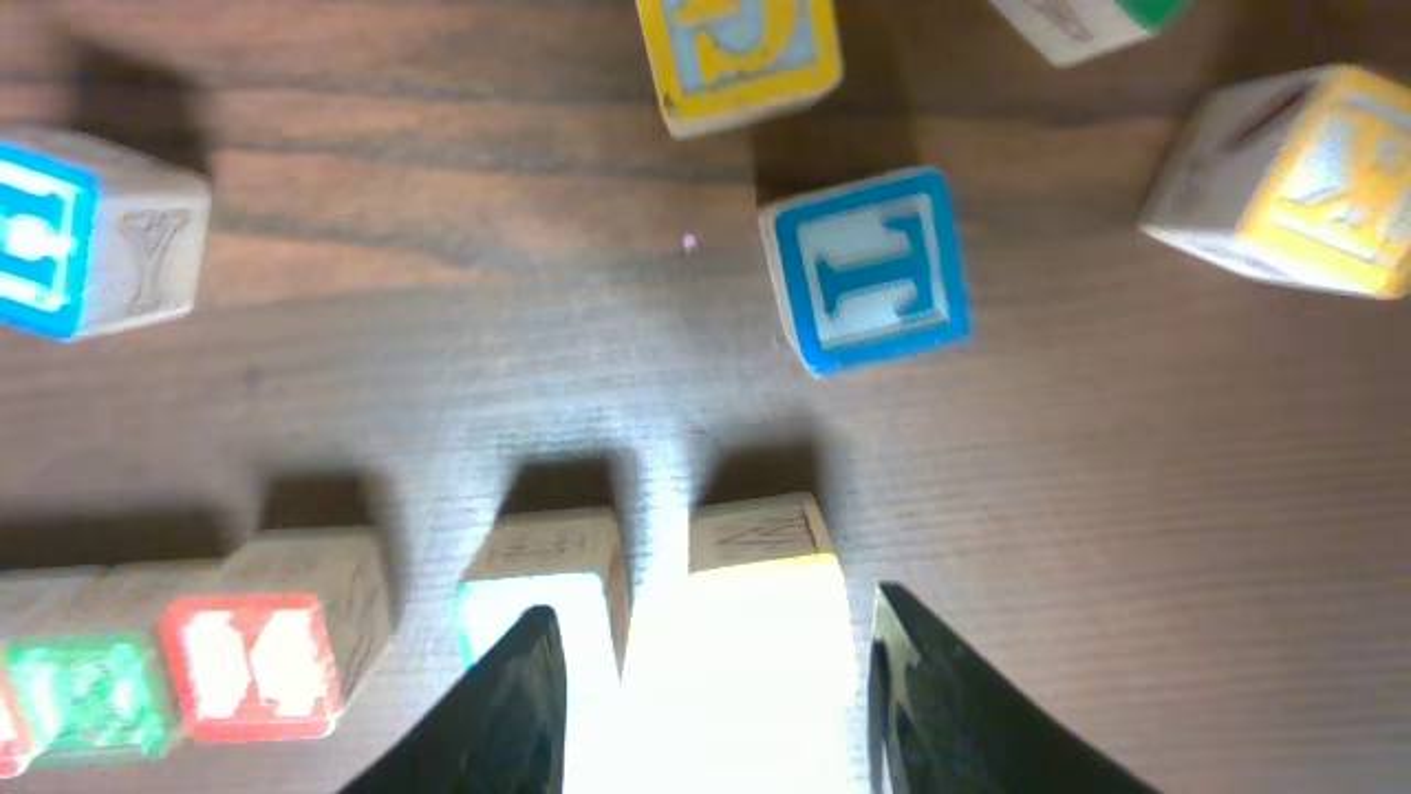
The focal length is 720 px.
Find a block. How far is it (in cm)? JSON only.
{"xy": [860, 239], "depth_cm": 12.1}
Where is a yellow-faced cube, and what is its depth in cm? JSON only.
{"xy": [746, 56], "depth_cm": 11.4}
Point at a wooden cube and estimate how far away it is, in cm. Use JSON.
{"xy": [104, 210], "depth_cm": 12.2}
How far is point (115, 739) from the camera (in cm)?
14.8
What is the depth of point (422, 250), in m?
0.152
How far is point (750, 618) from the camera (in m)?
0.137
